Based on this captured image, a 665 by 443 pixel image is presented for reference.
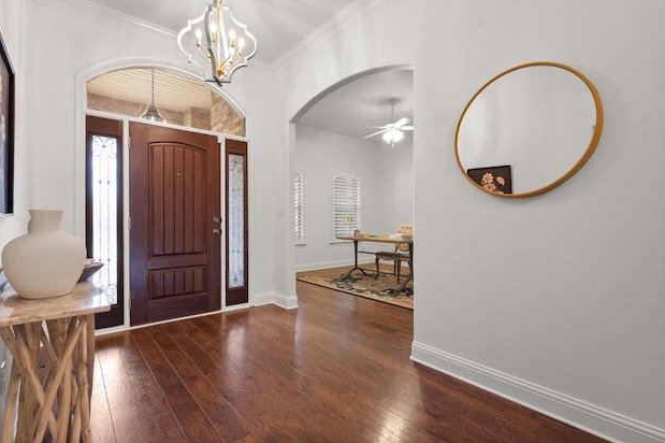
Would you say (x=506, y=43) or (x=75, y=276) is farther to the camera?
(x=506, y=43)

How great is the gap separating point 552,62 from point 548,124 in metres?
0.34

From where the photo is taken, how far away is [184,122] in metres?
4.48

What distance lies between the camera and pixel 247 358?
101 inches

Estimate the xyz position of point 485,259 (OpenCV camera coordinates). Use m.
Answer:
(1.00, 0.25, 2.13)

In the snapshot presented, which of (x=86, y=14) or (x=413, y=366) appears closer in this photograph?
(x=413, y=366)

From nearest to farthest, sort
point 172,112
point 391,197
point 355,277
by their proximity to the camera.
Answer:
point 172,112 → point 355,277 → point 391,197

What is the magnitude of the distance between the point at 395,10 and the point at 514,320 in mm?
2512

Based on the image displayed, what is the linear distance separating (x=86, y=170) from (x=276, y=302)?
2.48m

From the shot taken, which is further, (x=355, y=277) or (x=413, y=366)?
(x=355, y=277)

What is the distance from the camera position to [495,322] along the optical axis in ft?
6.83

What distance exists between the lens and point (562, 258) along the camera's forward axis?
5.90 ft

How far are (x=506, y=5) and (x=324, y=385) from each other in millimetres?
2677

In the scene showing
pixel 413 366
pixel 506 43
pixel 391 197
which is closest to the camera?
pixel 506 43

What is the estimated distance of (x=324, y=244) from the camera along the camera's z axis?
287 inches

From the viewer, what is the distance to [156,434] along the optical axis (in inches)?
65.6

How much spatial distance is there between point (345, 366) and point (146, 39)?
3.70 metres

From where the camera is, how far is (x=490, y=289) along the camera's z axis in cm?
210

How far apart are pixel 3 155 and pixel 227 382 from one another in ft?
5.75

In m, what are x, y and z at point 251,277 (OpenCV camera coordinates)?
(-1.01, 0.71, 4.07)

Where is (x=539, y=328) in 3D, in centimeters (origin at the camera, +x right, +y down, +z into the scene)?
(120, 62, 189)

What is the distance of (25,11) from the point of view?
7.97ft

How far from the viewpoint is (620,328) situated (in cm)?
162
